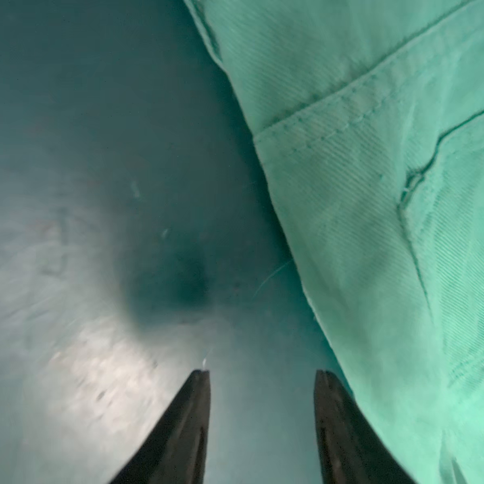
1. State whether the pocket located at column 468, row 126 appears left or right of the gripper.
Relative to my fingers, the pocket located at column 468, row 126 is on my right.
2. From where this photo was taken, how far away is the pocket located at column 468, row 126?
The camera sees the pocket located at column 468, row 126 at a depth of 112 millimetres.
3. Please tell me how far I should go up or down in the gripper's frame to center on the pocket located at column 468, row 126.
Seen from the wrist camera, the pocket located at column 468, row 126 sits off the gripper axis vertically, at 76 millimetres up.
